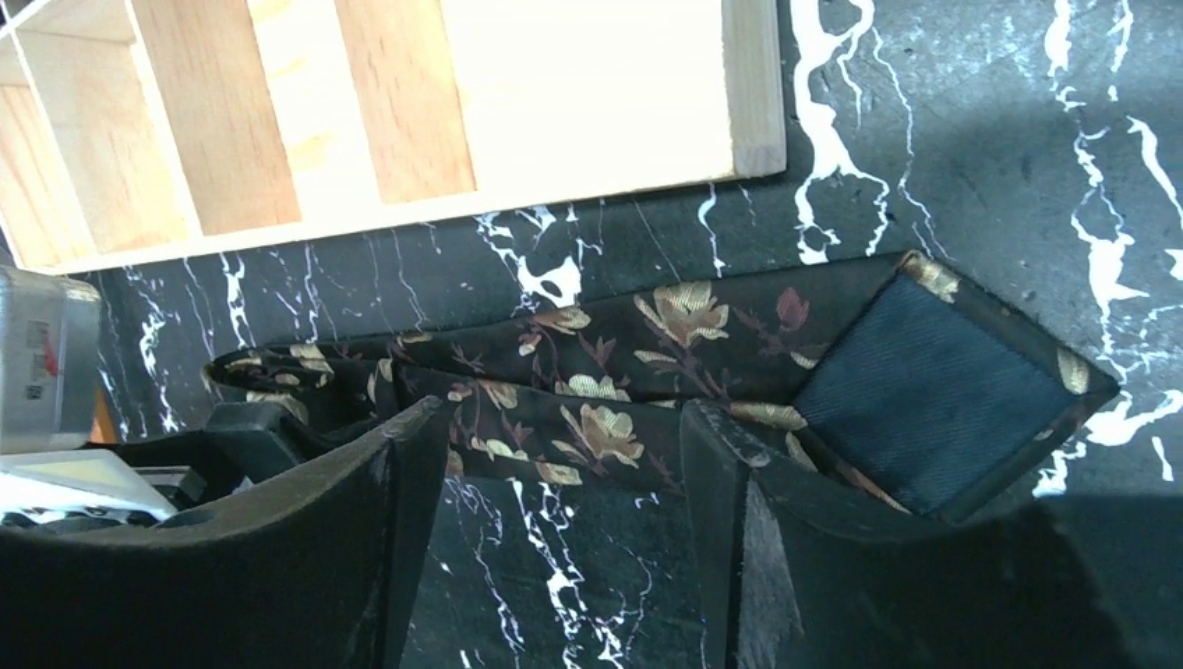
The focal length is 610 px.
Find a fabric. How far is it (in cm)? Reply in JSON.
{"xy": [942, 390], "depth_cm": 16.1}
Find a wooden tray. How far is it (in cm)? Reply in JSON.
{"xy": [223, 124], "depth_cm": 24.9}
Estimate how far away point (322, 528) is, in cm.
8.1
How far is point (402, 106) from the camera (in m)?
0.191
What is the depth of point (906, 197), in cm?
15.6
